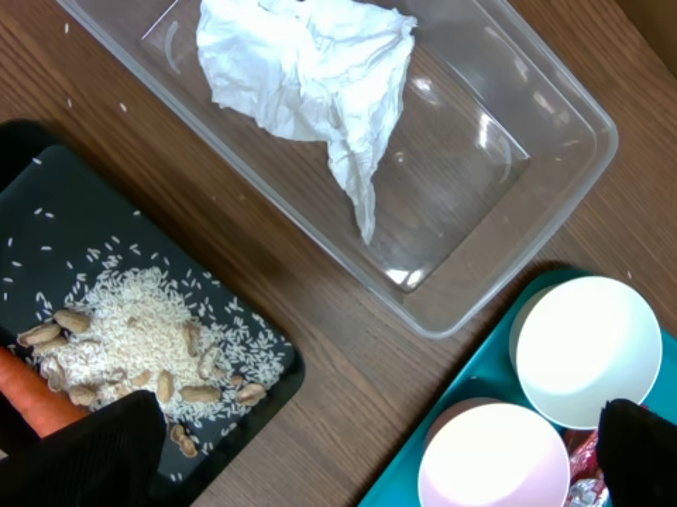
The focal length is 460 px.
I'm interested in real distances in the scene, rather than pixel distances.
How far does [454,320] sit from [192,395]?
0.216 m

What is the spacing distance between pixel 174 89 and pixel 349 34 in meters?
0.138

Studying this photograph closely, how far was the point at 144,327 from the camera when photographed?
1.197 feet

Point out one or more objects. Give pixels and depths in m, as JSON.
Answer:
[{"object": "black tray", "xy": [14, 211], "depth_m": 0.363}, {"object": "carrot", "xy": [20, 383], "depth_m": 0.352}]

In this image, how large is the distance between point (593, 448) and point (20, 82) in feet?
1.757

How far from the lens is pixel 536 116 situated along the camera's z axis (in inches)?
12.67

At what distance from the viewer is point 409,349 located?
381 mm

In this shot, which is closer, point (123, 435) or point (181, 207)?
point (123, 435)

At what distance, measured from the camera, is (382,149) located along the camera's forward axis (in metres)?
0.358

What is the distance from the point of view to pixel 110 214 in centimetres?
36.4

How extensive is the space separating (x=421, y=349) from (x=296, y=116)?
8.35 inches

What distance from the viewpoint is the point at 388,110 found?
0.350 m

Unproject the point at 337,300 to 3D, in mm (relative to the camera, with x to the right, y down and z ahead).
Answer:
(0, 39, 377)

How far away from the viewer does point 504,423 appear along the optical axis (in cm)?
34.8

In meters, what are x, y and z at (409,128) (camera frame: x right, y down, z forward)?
(0.058, -0.101, 0.368)

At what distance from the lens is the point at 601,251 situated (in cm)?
37.9

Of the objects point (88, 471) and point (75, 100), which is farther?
point (75, 100)
